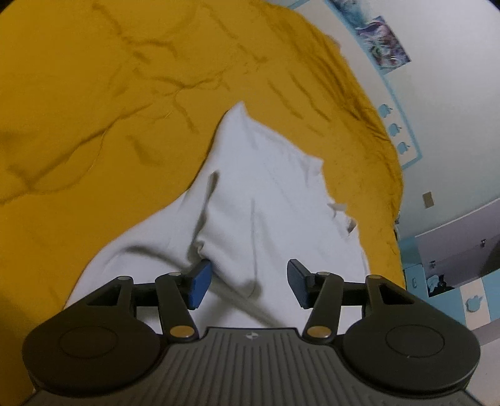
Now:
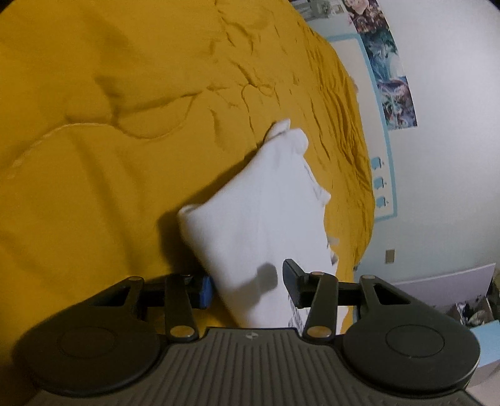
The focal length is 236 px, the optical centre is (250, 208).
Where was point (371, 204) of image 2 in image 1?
[393, 153]
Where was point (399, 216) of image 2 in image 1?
[425, 157]
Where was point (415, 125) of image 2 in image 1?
[408, 61]
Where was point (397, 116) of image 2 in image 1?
[388, 57]
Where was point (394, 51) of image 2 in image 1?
out of view
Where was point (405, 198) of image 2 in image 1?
[424, 136]
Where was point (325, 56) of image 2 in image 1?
[292, 24]
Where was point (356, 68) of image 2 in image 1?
[330, 25]
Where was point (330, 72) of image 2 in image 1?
[304, 37]
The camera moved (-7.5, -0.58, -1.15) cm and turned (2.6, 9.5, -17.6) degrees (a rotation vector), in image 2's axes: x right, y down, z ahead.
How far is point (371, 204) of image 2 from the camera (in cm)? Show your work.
In image 1: (393, 153)
Lens distortion: too large to triangulate
Depth by eye: about 158.5 cm
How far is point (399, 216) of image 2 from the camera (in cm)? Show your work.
In image 1: (425, 157)
Lens distortion: too large to triangulate
Depth by eye: about 173.4 cm
